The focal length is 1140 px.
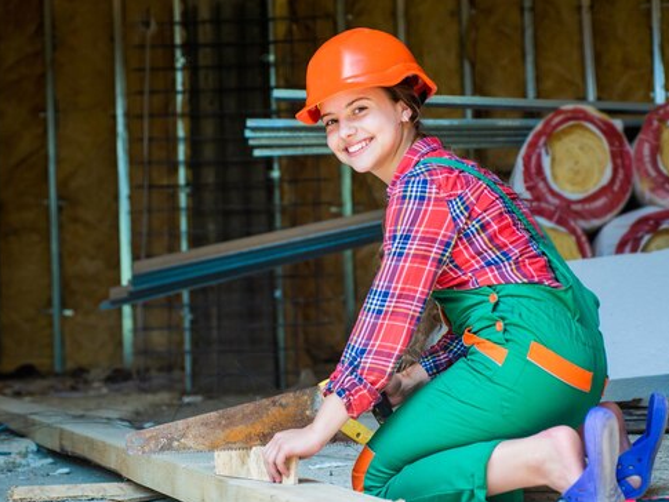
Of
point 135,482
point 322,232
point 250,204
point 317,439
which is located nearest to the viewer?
point 317,439

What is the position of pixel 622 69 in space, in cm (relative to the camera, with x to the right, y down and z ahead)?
(198, -124, 787)

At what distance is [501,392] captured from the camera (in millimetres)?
2322

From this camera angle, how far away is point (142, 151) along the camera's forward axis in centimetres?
802

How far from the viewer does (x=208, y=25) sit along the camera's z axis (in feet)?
24.4

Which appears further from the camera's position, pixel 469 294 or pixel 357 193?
pixel 357 193

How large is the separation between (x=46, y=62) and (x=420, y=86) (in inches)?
234

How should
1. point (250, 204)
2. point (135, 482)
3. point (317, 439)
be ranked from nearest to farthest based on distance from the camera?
1. point (317, 439)
2. point (135, 482)
3. point (250, 204)

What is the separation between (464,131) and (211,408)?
2032 mm

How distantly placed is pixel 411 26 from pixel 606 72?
138 centimetres

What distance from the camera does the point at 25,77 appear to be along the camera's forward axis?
809 cm

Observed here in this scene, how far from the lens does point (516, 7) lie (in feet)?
26.1

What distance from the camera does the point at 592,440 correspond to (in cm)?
216

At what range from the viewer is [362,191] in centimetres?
792

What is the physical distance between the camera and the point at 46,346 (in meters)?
8.12

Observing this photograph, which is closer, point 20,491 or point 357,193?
point 20,491

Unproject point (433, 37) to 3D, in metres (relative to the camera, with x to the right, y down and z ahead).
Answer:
(0.70, -1.49, 8.02)

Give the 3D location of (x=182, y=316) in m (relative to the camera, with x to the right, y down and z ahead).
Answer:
(-1.04, 0.45, 7.81)

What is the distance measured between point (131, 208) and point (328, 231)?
2540mm

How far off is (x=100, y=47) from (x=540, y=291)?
6.28 meters

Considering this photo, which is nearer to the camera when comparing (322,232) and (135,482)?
(135,482)

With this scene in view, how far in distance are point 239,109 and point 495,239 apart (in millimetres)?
5240

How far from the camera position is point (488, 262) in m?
2.41
